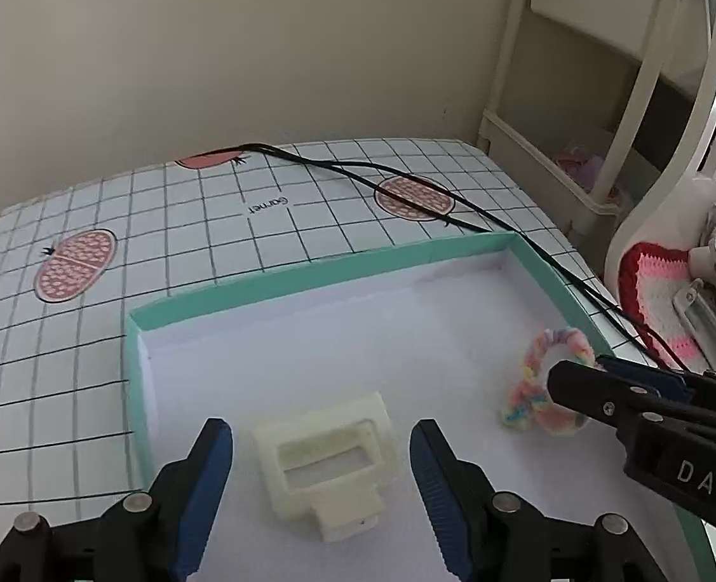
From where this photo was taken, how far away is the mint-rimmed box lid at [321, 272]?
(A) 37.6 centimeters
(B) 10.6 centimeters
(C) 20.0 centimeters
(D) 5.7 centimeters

C

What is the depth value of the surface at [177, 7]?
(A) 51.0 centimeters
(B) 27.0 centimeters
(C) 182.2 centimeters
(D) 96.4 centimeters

B

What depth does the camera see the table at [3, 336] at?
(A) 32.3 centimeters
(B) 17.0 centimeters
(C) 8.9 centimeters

B

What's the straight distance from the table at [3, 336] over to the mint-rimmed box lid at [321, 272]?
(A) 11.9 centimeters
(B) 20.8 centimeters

B

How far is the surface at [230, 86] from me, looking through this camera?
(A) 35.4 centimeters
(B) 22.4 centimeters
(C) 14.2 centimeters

A

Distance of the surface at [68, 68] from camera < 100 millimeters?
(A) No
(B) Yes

A

